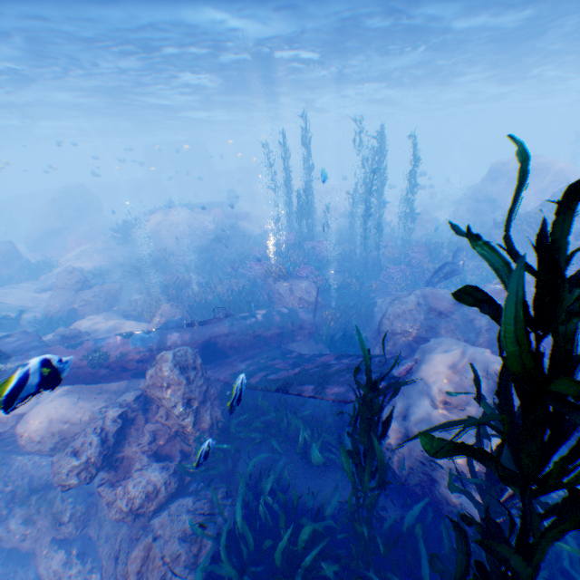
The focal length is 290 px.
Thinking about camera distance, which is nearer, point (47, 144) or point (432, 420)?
point (432, 420)

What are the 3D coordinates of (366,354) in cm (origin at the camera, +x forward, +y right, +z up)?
(294, 78, -66)

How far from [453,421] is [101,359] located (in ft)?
28.7

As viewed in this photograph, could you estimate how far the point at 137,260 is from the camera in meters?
20.4

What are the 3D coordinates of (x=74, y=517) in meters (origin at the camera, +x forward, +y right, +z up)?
(7.55, -5.60, -5.91)

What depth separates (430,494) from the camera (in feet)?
17.9

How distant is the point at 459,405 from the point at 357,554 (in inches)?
141

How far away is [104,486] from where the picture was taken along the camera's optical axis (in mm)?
6242

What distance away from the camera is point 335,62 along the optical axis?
20750mm

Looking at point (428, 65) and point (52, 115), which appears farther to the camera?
point (52, 115)

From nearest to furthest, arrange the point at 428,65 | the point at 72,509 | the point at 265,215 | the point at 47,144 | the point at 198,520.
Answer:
the point at 198,520 → the point at 72,509 → the point at 428,65 → the point at 265,215 → the point at 47,144

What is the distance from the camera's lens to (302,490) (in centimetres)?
583

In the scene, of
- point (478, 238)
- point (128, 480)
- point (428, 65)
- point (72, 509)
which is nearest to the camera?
point (478, 238)

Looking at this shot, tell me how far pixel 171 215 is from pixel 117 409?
19441 mm

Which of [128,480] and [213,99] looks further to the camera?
[213,99]

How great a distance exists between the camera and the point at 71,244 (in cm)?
2483

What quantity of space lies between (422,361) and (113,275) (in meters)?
19.3

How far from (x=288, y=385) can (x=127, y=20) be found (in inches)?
693

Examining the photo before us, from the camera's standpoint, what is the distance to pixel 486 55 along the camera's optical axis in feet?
71.8

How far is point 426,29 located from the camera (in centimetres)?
1656

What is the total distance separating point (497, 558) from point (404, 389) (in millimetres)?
5395

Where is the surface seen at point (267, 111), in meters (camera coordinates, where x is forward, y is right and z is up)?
(37.06, -2.84, 22.76)

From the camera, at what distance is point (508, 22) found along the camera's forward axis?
16.5 meters
